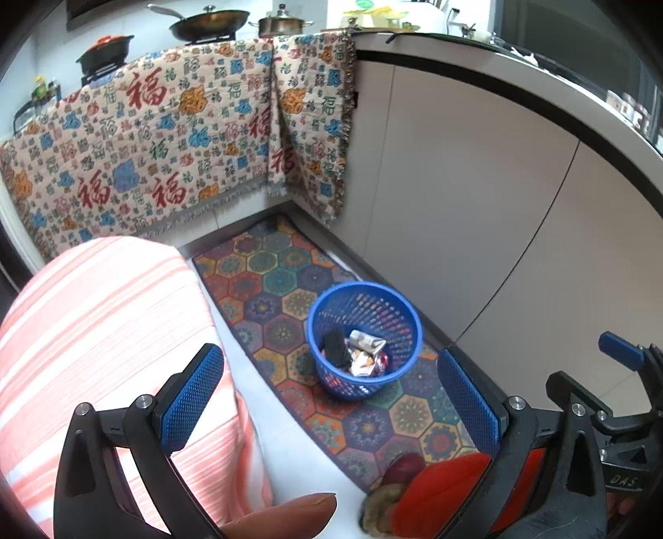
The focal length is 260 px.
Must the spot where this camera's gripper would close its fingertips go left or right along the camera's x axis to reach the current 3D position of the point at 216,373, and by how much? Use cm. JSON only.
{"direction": "left", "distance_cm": 5.0}

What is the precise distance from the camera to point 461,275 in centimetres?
56.1

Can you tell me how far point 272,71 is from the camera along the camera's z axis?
0.624 meters

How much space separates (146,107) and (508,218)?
0.928 m

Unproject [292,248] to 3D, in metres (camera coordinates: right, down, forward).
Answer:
(-0.153, -0.104, 1.036)

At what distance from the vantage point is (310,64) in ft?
1.802

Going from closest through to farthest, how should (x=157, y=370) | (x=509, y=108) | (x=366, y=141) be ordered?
(x=157, y=370) < (x=509, y=108) < (x=366, y=141)

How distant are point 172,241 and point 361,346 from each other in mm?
774

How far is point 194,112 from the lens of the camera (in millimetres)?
574

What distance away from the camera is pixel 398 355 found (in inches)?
24.04

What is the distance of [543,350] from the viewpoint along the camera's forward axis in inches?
16.48

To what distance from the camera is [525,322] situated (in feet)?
1.464

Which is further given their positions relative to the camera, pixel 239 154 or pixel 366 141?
pixel 239 154

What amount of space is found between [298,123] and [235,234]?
0.561 m

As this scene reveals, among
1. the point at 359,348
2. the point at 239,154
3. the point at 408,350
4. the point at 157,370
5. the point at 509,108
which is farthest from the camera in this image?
the point at 239,154

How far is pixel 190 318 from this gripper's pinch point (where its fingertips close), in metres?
0.231

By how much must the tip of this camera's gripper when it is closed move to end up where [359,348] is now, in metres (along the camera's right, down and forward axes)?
(0.081, 0.168, 0.548)

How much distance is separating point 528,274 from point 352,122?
575mm

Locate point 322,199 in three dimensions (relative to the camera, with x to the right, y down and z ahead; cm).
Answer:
(-2.3, -24.6, 81.8)

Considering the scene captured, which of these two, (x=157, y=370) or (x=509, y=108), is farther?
(x=509, y=108)

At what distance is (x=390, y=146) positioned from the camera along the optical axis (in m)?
0.558

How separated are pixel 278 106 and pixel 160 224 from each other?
561mm

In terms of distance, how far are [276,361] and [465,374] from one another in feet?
2.285

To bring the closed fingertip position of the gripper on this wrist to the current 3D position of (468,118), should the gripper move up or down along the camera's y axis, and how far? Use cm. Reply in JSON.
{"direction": "up", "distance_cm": 33.1}

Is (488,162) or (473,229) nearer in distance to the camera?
(488,162)

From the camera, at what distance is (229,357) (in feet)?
2.309

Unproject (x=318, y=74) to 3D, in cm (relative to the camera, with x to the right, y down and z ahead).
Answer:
(-3.0, -55.0, 54.8)
